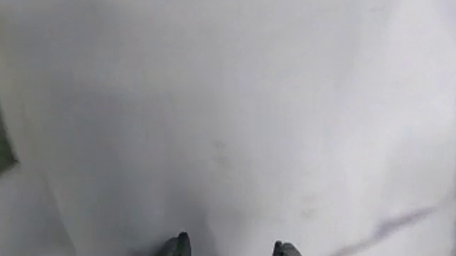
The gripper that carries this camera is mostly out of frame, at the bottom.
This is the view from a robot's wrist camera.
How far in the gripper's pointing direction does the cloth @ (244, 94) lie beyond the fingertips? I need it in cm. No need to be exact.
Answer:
6 centimeters.
